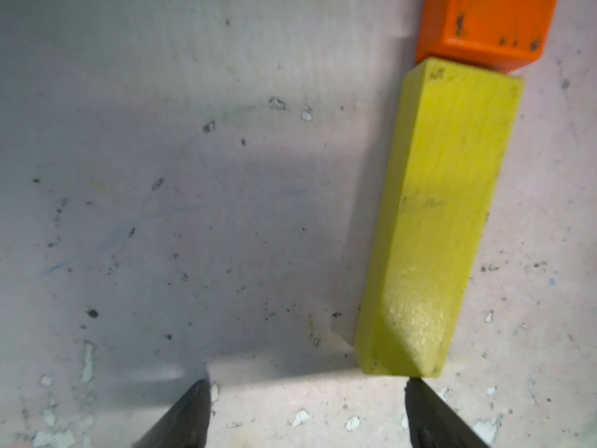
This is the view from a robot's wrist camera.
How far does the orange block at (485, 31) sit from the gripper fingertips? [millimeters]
Around 113 mm to the orange block at (485, 31).
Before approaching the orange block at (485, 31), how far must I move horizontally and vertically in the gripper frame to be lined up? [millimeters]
You'd move 44 mm right and 103 mm up.
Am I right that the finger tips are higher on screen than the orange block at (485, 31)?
No.
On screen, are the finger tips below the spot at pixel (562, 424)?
No.
